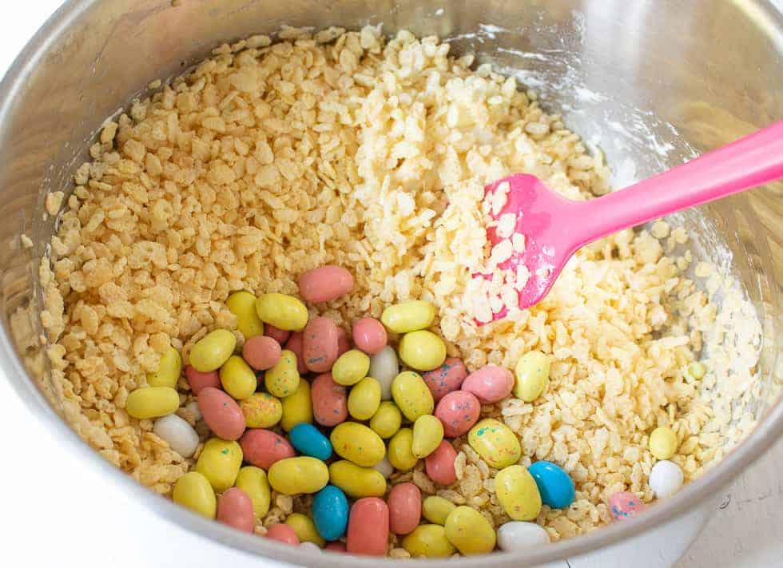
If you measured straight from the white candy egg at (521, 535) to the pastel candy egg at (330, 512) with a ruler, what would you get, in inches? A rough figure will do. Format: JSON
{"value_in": 2}
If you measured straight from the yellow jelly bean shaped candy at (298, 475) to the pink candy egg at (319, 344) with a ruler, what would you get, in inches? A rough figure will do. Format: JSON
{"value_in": 2}
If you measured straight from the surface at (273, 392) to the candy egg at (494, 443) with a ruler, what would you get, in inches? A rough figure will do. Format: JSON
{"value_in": 3}
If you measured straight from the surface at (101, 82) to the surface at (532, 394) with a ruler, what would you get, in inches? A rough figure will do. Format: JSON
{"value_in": 7}
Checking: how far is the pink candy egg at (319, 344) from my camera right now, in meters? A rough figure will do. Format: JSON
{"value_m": 0.45}
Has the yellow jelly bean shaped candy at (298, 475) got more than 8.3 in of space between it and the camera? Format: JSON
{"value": true}
